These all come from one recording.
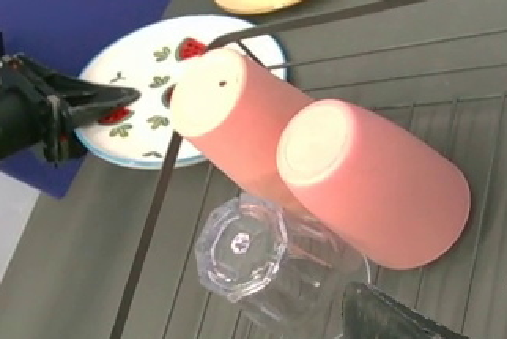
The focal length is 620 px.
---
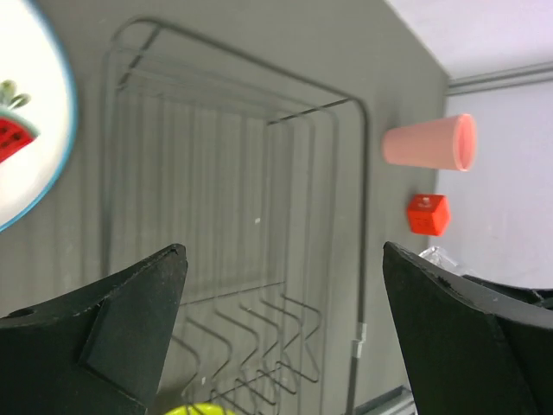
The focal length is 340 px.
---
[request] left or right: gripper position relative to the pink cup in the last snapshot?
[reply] Left
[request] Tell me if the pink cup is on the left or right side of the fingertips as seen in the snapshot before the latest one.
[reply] Right
